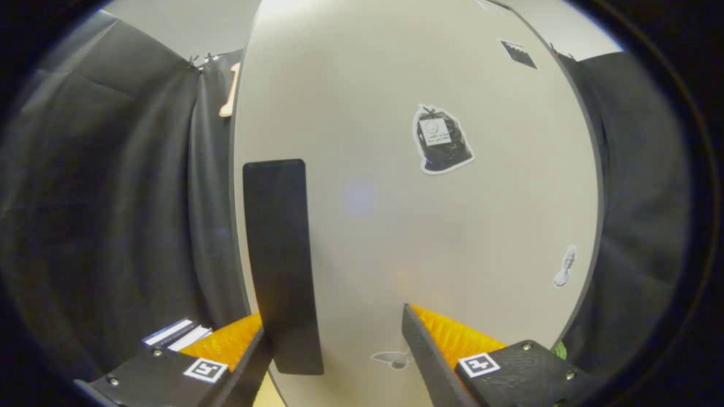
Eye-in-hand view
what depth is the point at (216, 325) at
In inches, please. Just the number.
25.9

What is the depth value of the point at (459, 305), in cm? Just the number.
15.2

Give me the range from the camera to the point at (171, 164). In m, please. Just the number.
0.634

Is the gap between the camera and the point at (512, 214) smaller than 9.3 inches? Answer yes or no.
Yes

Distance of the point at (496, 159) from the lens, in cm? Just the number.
16.2

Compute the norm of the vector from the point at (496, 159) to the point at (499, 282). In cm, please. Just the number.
10.9

